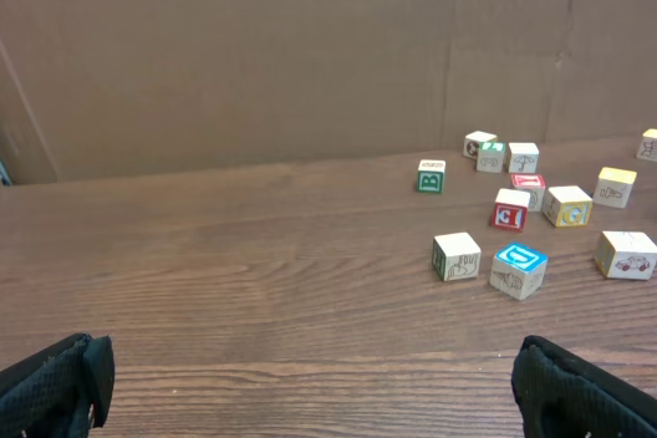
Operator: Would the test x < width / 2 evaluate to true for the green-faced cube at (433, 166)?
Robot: no
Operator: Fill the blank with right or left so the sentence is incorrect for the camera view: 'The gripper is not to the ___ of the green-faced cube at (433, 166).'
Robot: left
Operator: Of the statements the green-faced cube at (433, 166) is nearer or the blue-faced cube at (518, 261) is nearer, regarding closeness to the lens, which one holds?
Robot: the blue-faced cube is nearer
